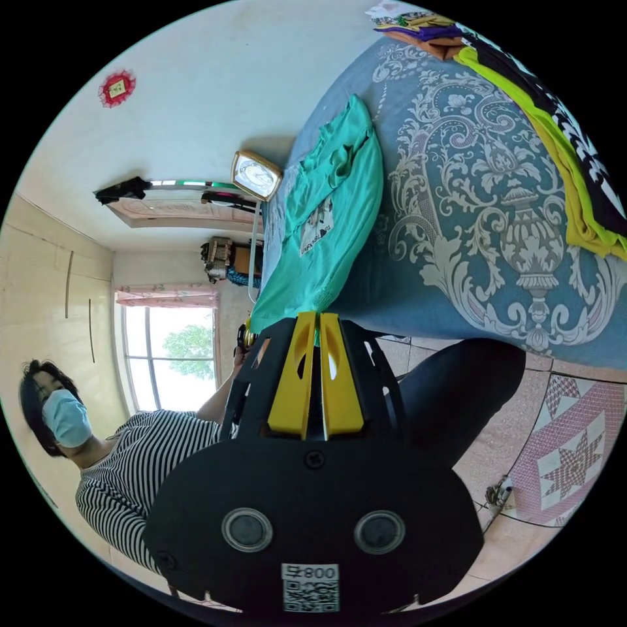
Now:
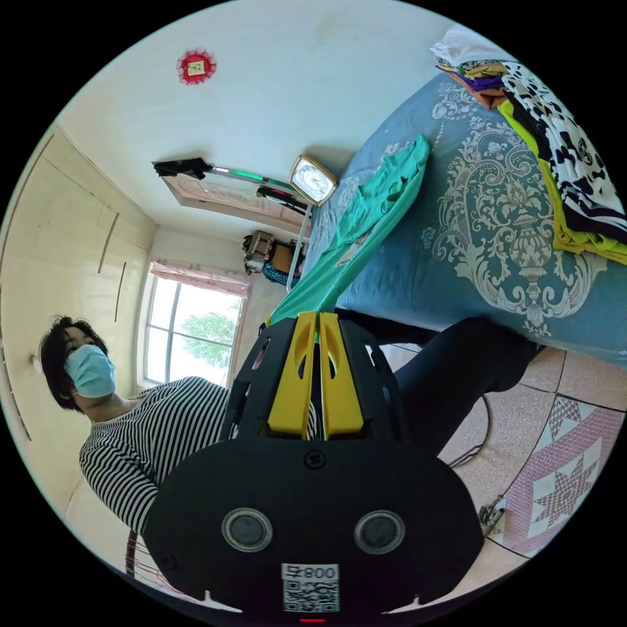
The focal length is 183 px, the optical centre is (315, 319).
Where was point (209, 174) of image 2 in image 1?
[150, 191]
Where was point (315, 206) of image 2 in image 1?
[264, 201]
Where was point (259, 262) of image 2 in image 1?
[221, 269]
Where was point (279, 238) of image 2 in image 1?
[236, 240]
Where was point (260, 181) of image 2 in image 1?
[203, 187]
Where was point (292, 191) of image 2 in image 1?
[237, 190]
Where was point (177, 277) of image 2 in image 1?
[144, 301]
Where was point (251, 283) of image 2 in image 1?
[219, 291]
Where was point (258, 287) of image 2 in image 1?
[227, 293]
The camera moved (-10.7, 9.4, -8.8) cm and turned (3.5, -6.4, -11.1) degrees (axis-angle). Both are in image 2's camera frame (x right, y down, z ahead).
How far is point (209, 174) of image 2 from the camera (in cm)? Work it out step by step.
Same point in image 1: (150, 191)
Lens distortion: too large to triangulate
Estimated depth ≈ 154.1 cm
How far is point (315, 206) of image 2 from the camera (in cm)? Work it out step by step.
Same point in image 1: (264, 201)
Lens distortion: too large to triangulate
Estimated depth ≈ 182.0 cm
